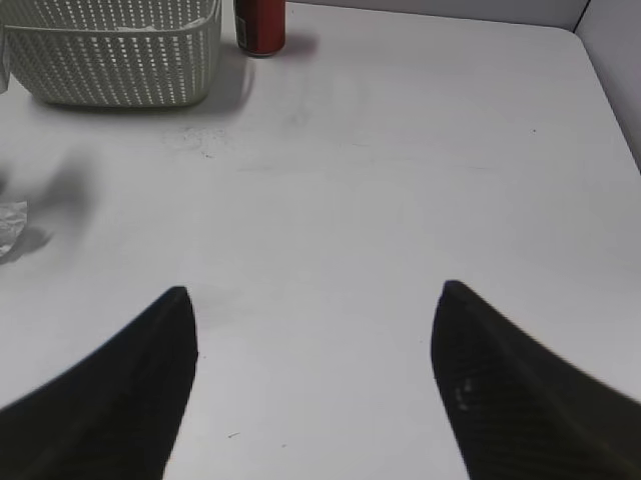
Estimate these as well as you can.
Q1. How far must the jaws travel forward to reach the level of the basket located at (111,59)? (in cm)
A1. about 34.7 centimetres

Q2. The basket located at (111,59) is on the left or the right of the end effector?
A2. left

